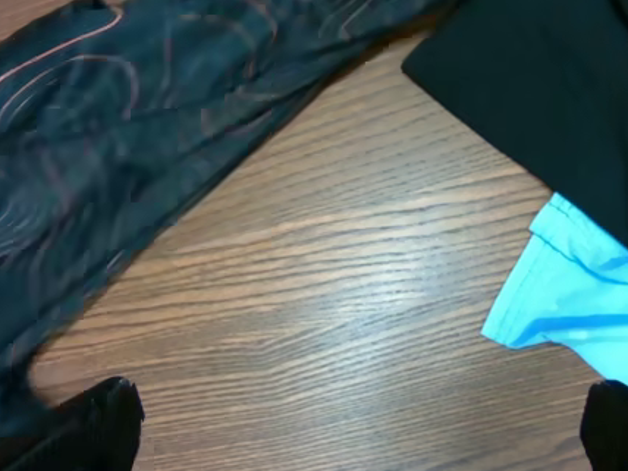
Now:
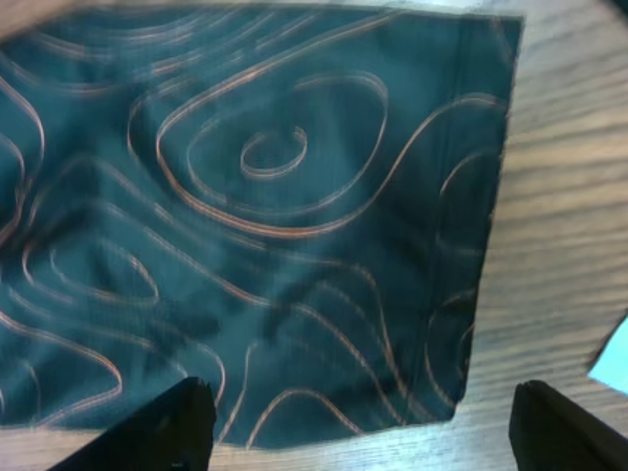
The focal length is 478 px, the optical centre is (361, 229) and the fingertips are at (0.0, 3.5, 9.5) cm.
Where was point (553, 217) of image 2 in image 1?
[449, 233]
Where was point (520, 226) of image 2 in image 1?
[429, 239]
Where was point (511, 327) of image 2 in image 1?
[429, 304]
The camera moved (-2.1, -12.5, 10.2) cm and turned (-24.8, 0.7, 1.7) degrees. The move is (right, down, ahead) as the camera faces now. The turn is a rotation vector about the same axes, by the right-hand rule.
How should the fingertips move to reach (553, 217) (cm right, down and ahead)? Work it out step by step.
Same point in image 1: (449, 233)
Lens distortion: small
With the camera's turn undone = (449, 233) rotated by (24.8, -0.7, -1.7) degrees = (448, 10)
Parallax in y = 10 - 217 = -207 px
Pixels from centre = 10 - 229 = -219 px
Depth = (focal length * move down - pixels from centre * move ahead) / parallax = (478 * (-12.5) - (-219) * 10.2) / (-207) = (-5975 - (-2233.8)) / (-207) = -3741.2 / (-207) = 18.1 cm
Right of the camera = (x - centre x) * depth / focal length = (553 - 361) * 18.1 / 478 = 7.3 cm
Down from the camera = (y - centre y) * depth / focal length = (217 - 229) * 18.1 / 478 = -0.5 cm
From the fingertips = (right, down, depth) - fingertips = (7.3, -0.5, 18.1) - (0.0, 3.5, 9.5) = (7.3, -4.0, 8.6) cm
Would the fingertips close on that exact spot? no
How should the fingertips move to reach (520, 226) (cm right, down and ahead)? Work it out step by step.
Same point in image 1: (429, 239)
Lens distortion: small
With the camera's turn undone = (429, 239) rotated by (24.8, -0.7, -1.7) degrees = (426, 18)
Parallax in y = 18 - 226 = -208 px
Pixels from centre = 18 - 229 = -211 px
Depth = (focal length * move down - pixels from centre * move ahead) / parallax = (478 * (-12.5) - (-211) * 10.2) / (-208) = (-5975 - (-2152.2)) / (-208) = -3822.8 / (-208) = 18.4 cm
Right of the camera = (x - centre x) * depth / focal length = (520 - 361) * 18.4 / 478 = 6.1 cm
Down from the camera = (y - centre y) * depth / focal length = (226 - 229) * 18.4 / 478 = -0.1 cm
From the fingertips = (right, down, depth) - fingertips = (6.1, -0.1, 18.4) - (0.0, 3.5, 9.5) = (6.1, -3.6, 8.9) cm
Would the fingertips close on that exact spot? no
